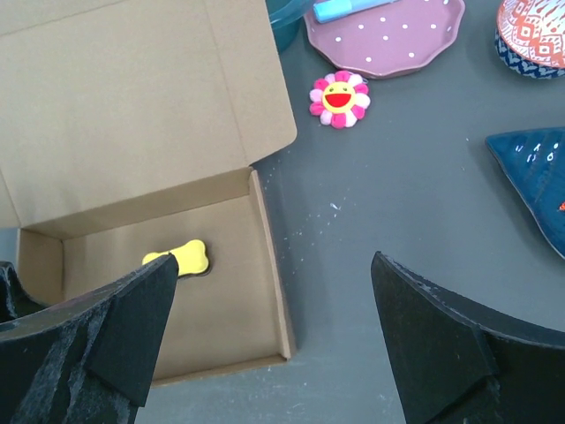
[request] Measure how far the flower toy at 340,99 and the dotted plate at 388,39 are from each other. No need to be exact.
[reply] roughly 4 inches
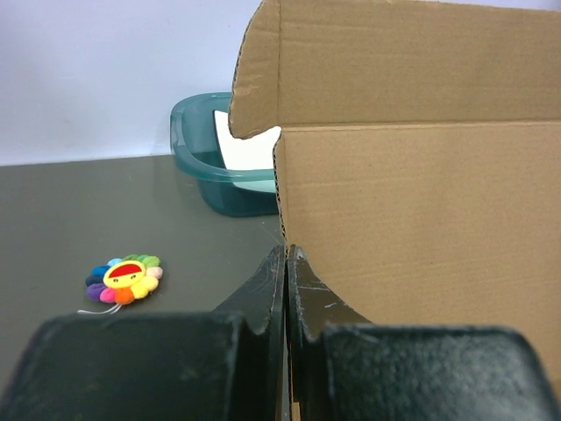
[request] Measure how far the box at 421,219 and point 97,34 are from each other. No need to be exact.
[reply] roughly 19 inches
